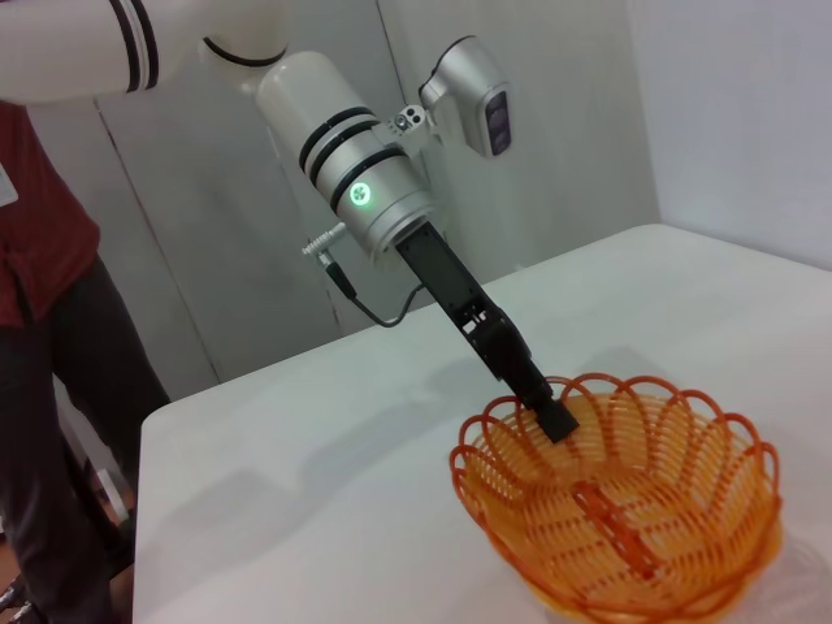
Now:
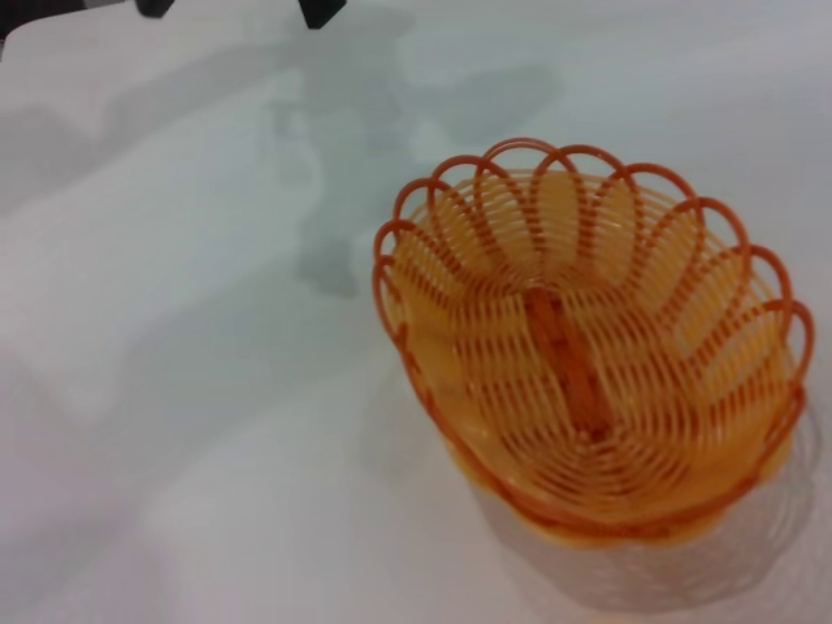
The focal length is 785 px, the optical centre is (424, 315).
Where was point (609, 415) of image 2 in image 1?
[653, 559]
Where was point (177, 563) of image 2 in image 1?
out of view
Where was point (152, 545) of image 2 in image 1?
out of view
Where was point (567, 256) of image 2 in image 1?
[599, 458]
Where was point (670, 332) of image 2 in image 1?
[689, 494]
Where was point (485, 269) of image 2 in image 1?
[537, 477]
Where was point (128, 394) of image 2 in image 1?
out of view
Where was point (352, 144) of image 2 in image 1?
[417, 414]
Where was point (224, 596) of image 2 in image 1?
out of view
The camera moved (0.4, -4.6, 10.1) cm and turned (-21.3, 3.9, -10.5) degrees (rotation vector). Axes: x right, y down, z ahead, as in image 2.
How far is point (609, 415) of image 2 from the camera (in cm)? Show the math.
In image 1: (653, 559)
Lens distortion: small
With the camera's turn undone = (653, 559) rotated by (21.3, -3.9, 10.5) degrees = (567, 290)
Parallax in y = 290 - 415 = -125 px
Pixels from centre = 290 - 315 = -25 px
Depth = (focal length · move down - pixels from centre · move ahead) / parallax = (785 · (-4.6) - (-25) · 10.1) / (-125) = (-3611 - (-252.5)) / (-125) = -3358.5 / (-125) = 26.9 cm
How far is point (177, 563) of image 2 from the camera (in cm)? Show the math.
In image 1: out of view, so can't triangulate
Estimated depth ≈ 26.8 cm
